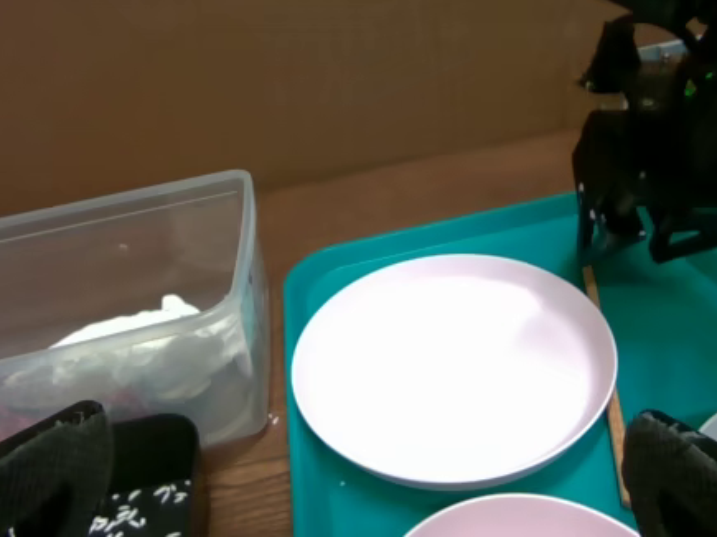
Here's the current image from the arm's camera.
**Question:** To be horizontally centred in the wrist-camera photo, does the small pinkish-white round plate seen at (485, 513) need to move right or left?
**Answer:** Left

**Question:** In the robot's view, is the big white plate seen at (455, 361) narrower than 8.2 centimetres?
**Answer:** No

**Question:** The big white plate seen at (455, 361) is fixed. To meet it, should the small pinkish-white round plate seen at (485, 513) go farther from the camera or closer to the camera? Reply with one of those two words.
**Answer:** Farther

